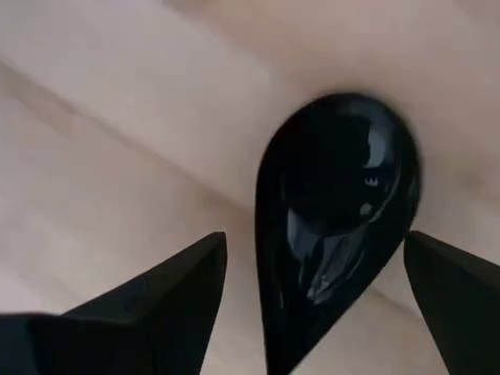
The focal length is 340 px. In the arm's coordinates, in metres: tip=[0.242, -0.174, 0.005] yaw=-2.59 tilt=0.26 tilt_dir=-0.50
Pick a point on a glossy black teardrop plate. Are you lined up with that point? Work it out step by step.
Glossy black teardrop plate: at (332, 198)
Where the gripper would land: (319, 245)
Offset right in the image ≈ 0.004 m
Offset up in the image ≈ 0.016 m
Image right, in the arm's axes = (cos(yaw), sin(yaw)) = (cos(-2.59), sin(-2.59)) = (-0.852, -0.524)
Image up, in the arm's axes = (-sin(yaw), cos(yaw)) = (0.524, -0.852)
Move = offset right * image right + offset up * image up = 0.004 * (-0.852, -0.524) + 0.016 * (0.524, -0.852) = (0.005, -0.016) m
Target = tip + move = (0.242, -0.174) + (0.005, -0.016) = (0.247, -0.190) m
Distance to move = sqrt(0.005^2 + (-0.016)^2) = 0.017 m
Lined up (within 0.02 m)? 0.017 < 0.02, so yes
